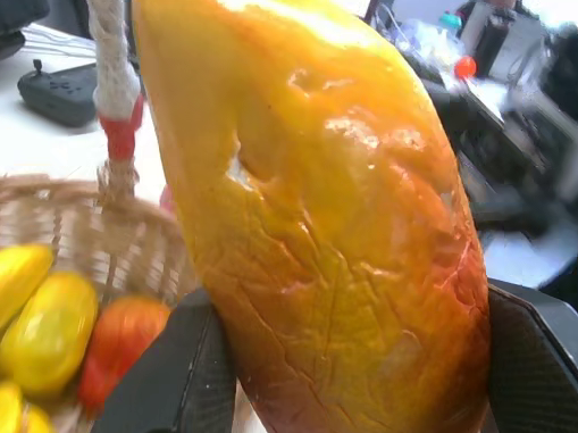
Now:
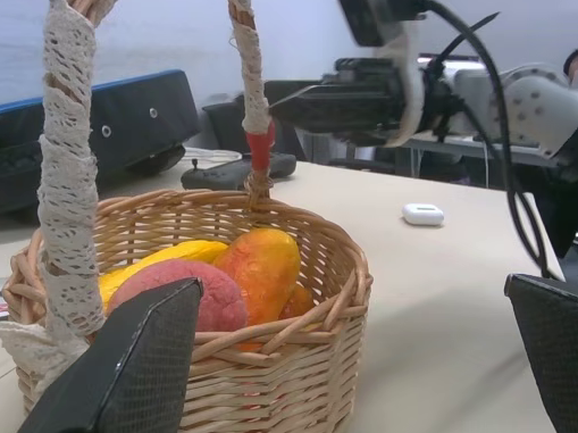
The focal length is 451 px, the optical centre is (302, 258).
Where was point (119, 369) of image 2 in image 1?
on the gripper
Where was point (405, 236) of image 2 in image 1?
hidden
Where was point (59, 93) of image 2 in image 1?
out of view
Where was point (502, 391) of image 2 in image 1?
hidden
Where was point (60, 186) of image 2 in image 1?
out of view
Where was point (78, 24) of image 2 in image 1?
out of view
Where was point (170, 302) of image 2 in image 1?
on the gripper
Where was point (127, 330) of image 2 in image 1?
on the gripper
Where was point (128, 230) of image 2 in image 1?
out of view
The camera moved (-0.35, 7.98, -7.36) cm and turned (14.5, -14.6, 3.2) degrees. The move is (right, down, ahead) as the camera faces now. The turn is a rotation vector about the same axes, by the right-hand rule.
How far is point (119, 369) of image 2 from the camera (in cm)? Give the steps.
Same point in image 1: it moves with the camera, so can't triangulate
Estimated depth ≈ 6.2 cm
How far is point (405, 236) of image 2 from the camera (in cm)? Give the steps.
Same point in image 1: hidden, so can't triangulate
Estimated depth ≈ 57.4 cm
